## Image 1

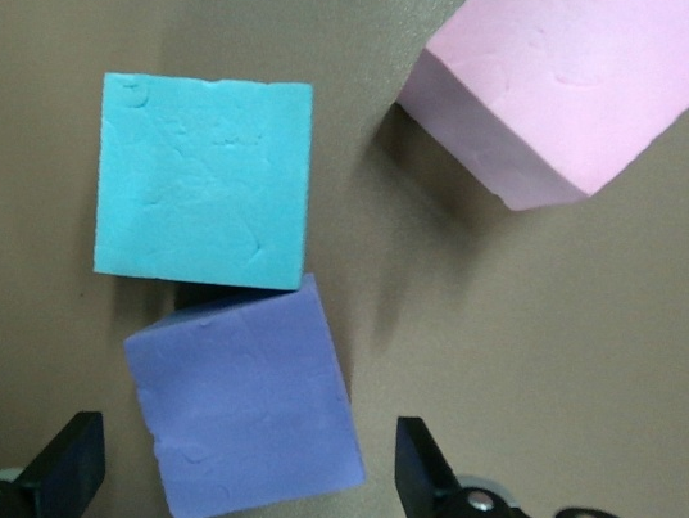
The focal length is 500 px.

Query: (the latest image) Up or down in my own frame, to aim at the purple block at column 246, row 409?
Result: up
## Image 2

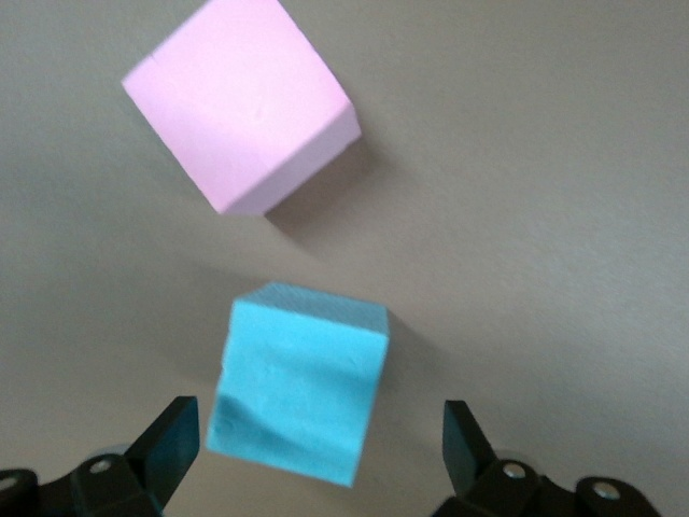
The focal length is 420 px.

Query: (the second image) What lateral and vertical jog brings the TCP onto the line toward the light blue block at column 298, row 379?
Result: left by 8mm, then up by 19mm
